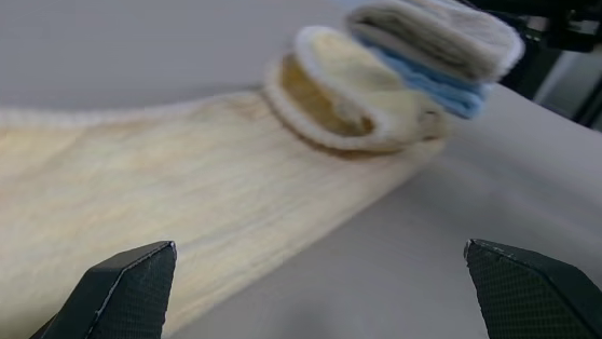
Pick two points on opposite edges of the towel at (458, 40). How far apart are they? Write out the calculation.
Real span ≈ 15.3 cm
Edge pixels: (369, 3), (514, 64)
Span in pixels = √((514 − 369)² + (64 − 3)²) = 157 px
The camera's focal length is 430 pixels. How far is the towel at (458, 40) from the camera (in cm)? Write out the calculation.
Distance from the camera = focal length × real span / span in pixels = 430 × 15.3 / 157 = 41.9 cm
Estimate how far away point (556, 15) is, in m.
0.223
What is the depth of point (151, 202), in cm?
18.9
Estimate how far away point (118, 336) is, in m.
0.071
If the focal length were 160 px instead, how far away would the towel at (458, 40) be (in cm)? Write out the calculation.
Distance from the camera = focal length × real span / span in pixels = 160 × 15.3 / 157 = 15.6 cm
